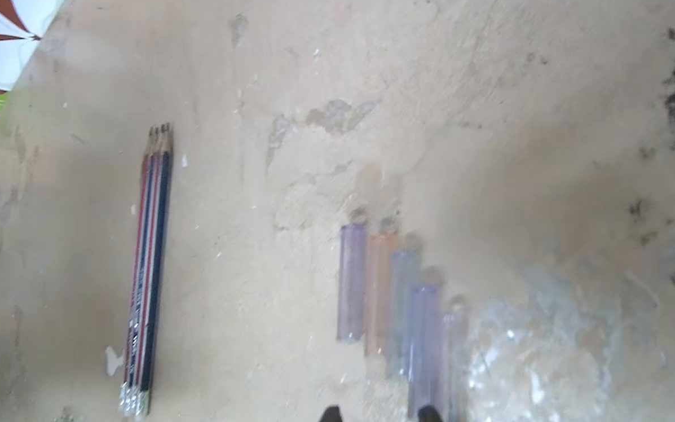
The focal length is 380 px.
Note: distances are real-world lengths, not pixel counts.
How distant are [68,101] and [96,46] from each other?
0.066 meters

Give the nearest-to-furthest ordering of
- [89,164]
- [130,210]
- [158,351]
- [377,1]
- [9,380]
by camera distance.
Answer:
[377,1] → [158,351] → [130,210] → [89,164] → [9,380]

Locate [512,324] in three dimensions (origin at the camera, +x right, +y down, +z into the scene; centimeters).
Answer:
(6.2, 3.7, 12.7)

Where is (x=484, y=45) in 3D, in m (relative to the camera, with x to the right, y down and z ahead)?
(0.055, -0.057, 0.136)

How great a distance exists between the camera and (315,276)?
0.606 feet

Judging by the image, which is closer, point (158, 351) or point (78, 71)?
point (158, 351)

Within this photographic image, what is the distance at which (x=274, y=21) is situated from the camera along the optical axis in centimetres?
20.8

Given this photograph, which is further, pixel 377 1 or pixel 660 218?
pixel 377 1

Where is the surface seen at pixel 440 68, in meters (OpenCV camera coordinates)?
(0.041, -0.053, 0.147)

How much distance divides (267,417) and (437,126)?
162 mm

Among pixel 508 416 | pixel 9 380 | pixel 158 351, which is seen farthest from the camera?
pixel 9 380

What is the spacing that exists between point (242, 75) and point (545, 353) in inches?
7.80

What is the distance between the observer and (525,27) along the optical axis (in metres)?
0.127

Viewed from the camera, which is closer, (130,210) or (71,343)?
(130,210)

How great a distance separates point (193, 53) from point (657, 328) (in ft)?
0.893

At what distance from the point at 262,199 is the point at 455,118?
0.112 m

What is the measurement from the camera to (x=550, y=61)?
0.121 meters

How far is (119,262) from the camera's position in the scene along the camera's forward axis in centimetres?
31.0

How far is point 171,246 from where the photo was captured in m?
0.265

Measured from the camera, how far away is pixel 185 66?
10.26 inches

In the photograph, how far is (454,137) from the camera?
142 millimetres

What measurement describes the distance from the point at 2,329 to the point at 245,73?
470 mm

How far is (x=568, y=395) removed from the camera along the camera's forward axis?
0.378 ft
